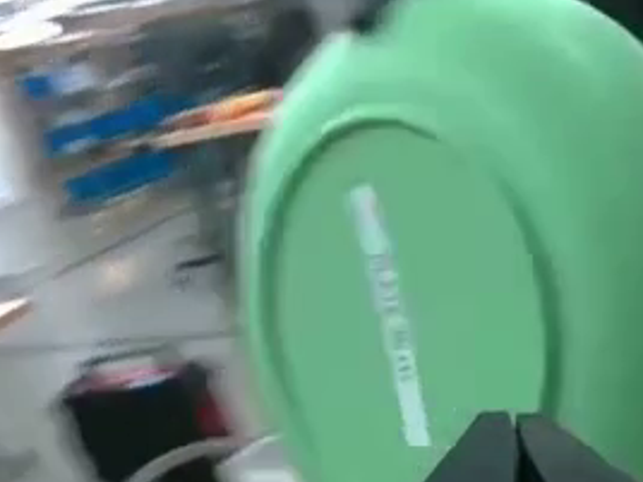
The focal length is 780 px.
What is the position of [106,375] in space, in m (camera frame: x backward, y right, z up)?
(-2.529, -0.658, -0.425)

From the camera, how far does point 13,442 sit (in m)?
3.19

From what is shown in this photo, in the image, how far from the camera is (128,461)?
2.50 meters

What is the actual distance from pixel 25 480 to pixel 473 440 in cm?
314.2

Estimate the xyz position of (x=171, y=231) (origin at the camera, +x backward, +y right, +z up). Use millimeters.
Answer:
(-4732, -847, 44)

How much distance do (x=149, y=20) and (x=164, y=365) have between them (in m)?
2.60

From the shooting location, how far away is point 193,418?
236.7cm

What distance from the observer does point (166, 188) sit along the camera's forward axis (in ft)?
15.41

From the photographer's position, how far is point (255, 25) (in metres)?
4.37

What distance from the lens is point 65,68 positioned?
4.58 meters

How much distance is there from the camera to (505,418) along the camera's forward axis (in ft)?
0.33

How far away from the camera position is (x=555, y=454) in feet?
0.28

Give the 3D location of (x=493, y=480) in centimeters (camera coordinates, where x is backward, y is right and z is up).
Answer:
(-7.7, 1.8, -2.5)

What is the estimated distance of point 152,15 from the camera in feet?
14.83
